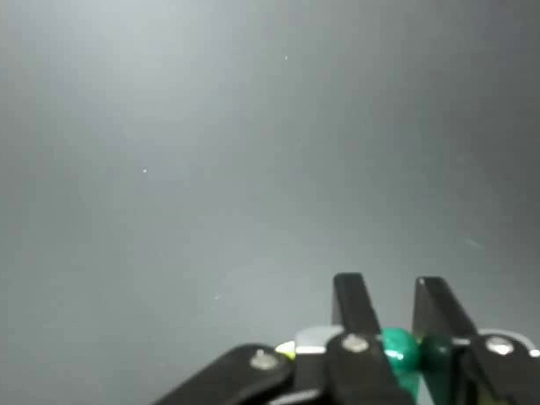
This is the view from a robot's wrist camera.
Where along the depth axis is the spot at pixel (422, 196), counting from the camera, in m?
About 0.426 meters from the camera.
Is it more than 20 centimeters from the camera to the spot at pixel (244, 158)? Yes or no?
Yes.
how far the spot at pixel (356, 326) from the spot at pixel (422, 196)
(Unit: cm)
30.1 centimeters or so.
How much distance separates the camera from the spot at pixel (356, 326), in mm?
138 millimeters.
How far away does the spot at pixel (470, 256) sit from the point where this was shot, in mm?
Roughly 413 millimeters from the viewpoint.
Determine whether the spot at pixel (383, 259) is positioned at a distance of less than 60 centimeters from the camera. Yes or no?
Yes.
